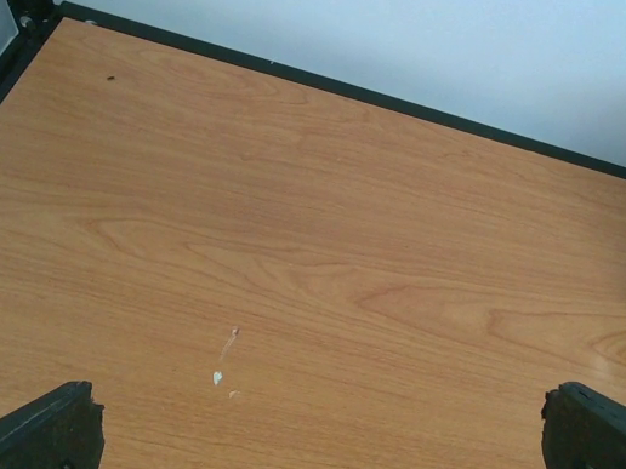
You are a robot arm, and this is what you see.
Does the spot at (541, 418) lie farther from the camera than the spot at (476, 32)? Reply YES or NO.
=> NO
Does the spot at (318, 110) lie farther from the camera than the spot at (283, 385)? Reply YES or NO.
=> YES
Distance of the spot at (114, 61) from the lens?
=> 42.5 centimeters
